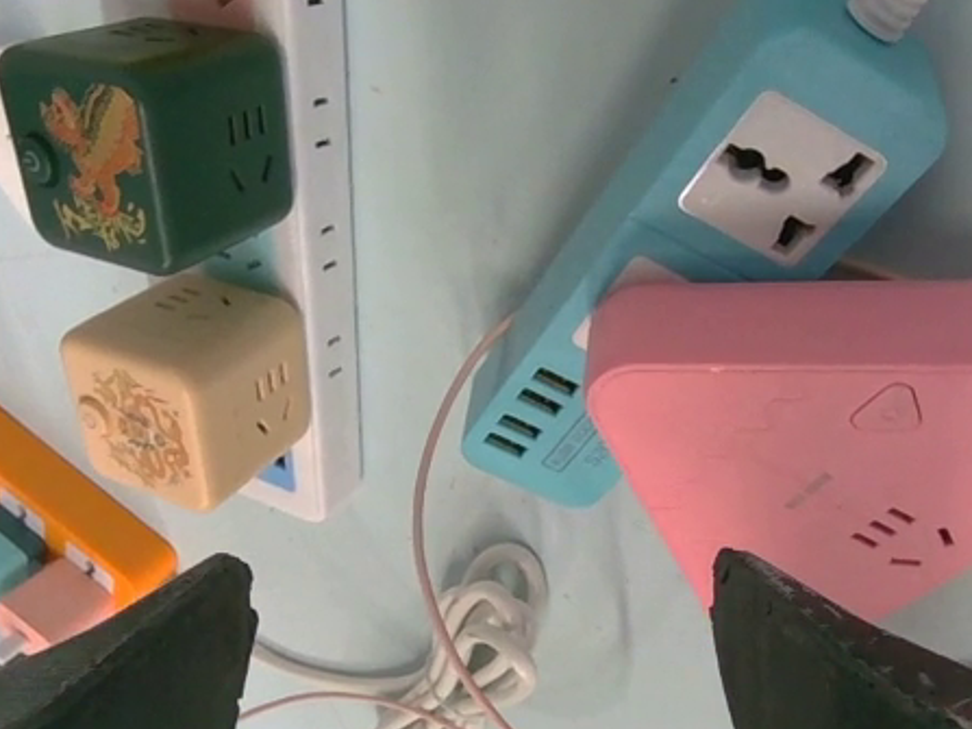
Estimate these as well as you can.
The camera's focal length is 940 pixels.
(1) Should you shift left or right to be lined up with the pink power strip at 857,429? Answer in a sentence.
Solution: To line up with the pink power strip at 857,429, the gripper must shift right.
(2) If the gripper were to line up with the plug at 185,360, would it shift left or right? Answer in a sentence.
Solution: Relative to the end effector, the plug at 185,360 falls on the left.
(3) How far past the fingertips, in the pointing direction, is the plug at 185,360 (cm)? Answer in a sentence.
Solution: Along the gripper's pointing direction, the plug at 185,360 lies ahead of the fingertips by 12.1 cm.
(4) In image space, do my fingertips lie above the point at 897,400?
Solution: No.
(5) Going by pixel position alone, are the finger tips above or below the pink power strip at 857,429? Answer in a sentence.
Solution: In the picture, the finger tips are below the pink power strip at 857,429.
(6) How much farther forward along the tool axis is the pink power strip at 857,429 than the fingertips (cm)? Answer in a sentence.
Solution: Depth-wise, along the approach, the pink power strip at 857,429 lies in front of the fingers by 6.2 cm.
